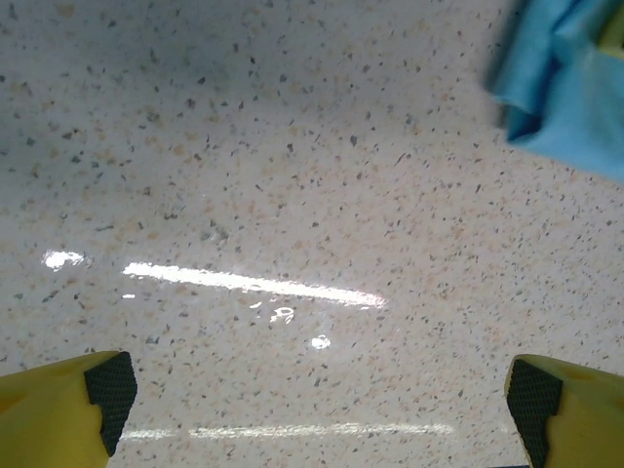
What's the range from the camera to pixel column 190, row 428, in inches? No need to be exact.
7 inches
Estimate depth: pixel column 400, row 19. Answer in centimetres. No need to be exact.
15 centimetres
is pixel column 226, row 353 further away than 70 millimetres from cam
Yes
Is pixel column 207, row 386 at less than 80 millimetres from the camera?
No
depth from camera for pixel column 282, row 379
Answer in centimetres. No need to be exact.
19 centimetres
